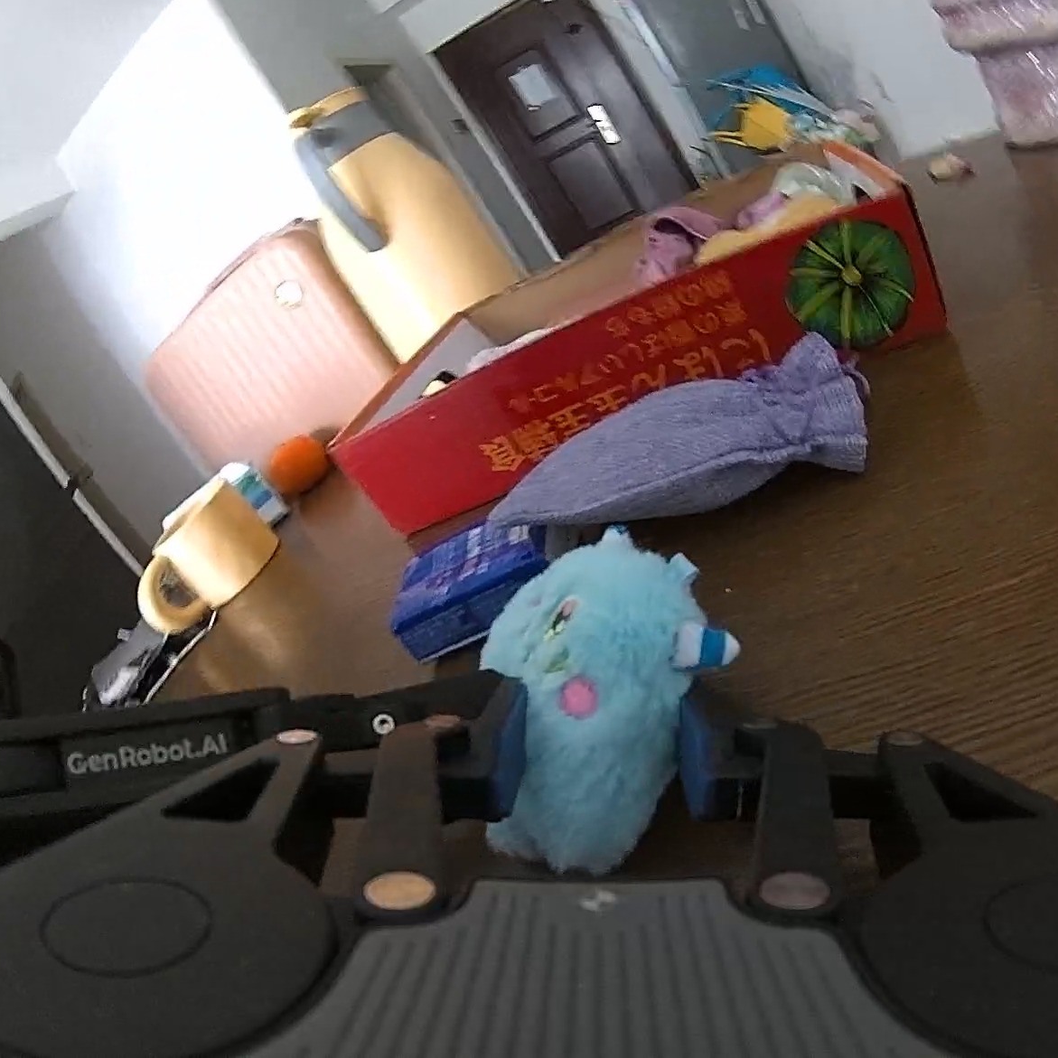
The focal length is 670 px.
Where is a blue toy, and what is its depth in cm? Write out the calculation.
Location: (606, 640)
Opposite edges: (503, 853), (659, 556)
Apparent size = sqrt((659 - 503)**2 + (853 - 556)**2) = 335 px
True size ~ 7.3 cm
Distance = focal length * true size / apparent size = 670 * 7.3 / 335 = 14.6 cm
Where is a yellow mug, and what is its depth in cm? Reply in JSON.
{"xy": [220, 541], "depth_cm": 50.1}
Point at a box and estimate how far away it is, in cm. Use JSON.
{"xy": [441, 456], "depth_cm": 35.0}
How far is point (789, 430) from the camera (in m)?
0.219
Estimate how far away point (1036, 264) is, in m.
0.271
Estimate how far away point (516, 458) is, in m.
0.345
